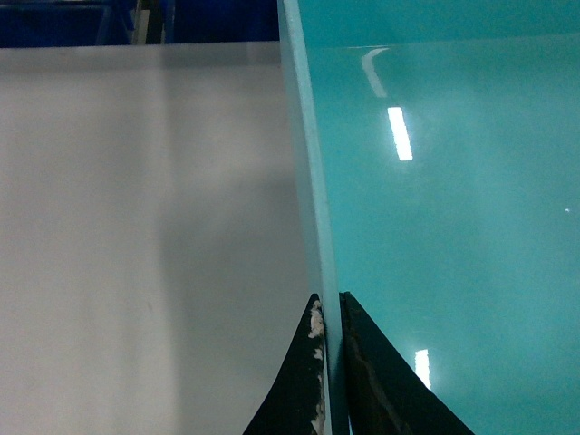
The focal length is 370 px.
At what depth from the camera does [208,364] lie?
9.59 inches

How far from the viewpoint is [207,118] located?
0.325 meters

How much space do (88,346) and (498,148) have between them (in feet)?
0.934

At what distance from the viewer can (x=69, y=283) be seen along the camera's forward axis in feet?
0.842

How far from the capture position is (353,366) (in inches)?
3.07

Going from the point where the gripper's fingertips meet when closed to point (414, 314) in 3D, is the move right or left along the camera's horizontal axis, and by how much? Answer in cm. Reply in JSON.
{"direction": "right", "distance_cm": 4.9}

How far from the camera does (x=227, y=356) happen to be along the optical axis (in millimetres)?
246

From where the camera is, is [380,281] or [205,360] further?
[205,360]

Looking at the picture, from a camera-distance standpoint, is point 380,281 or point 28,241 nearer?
point 380,281

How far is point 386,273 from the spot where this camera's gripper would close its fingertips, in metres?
0.094

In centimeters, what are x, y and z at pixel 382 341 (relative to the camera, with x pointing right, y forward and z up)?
(1.8, 7.8, -2.5)

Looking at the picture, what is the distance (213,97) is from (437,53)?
0.651 ft

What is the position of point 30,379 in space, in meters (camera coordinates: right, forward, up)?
(-0.170, 0.232, -0.098)

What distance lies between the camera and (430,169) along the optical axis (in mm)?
204

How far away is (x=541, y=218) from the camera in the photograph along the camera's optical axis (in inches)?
8.03

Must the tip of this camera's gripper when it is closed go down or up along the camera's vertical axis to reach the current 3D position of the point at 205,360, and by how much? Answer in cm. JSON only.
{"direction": "down", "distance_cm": 6.8}

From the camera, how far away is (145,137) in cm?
31.3

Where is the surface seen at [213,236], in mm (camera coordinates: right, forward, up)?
(-66, 282, -9)

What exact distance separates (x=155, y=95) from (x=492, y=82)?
27.3 centimetres

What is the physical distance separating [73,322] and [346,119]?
0.728 ft

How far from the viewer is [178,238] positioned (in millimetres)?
278

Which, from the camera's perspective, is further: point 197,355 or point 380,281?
point 197,355

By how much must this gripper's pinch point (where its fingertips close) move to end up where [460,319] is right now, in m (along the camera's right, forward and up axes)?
(0.072, 0.083, -0.025)

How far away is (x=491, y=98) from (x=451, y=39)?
0.043m

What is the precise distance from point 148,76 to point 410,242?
290mm
